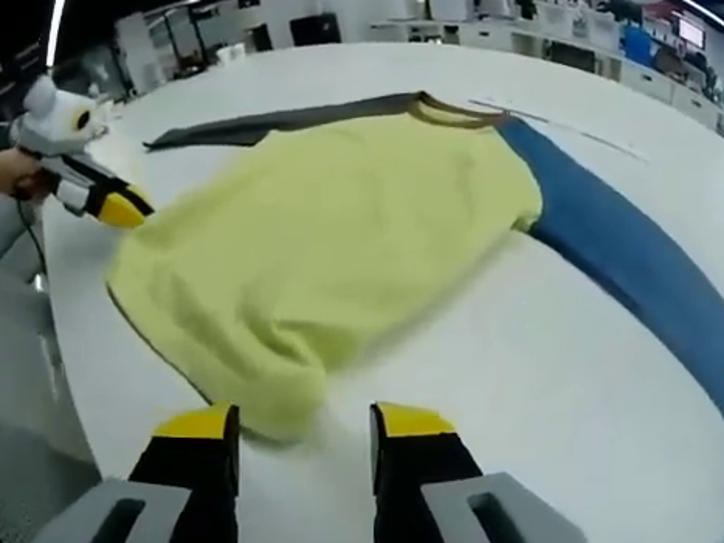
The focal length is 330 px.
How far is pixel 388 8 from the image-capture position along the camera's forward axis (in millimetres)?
1991

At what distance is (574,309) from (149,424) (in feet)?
0.838

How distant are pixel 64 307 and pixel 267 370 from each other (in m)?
0.242

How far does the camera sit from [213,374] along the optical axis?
0.497 feet

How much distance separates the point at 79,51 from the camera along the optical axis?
304.2cm

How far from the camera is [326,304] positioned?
16.0 centimetres

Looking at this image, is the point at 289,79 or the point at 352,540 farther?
the point at 289,79

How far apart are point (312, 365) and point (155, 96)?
141.8 centimetres

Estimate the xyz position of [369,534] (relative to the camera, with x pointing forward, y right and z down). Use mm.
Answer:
(103, 9, 108)

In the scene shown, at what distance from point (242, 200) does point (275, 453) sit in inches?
8.51

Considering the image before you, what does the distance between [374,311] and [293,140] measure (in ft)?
0.894

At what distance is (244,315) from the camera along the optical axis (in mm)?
160

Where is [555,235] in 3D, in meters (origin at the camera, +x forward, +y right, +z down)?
(0.208, 0.143, -0.025)

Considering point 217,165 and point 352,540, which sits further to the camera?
point 217,165

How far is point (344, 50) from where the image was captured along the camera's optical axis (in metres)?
0.899

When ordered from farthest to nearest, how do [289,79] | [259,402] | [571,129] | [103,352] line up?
[289,79] > [571,129] > [103,352] > [259,402]

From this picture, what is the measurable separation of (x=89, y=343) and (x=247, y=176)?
215 millimetres

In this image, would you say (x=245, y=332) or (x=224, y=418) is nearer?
(x=224, y=418)

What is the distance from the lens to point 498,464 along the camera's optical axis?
0.119 meters

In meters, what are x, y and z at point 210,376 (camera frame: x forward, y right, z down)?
(0.153, -0.078, 0.056)

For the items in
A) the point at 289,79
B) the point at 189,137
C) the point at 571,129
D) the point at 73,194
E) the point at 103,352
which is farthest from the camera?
the point at 289,79

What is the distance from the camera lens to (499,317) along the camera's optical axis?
0.174 meters

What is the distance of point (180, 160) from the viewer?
1.311 ft
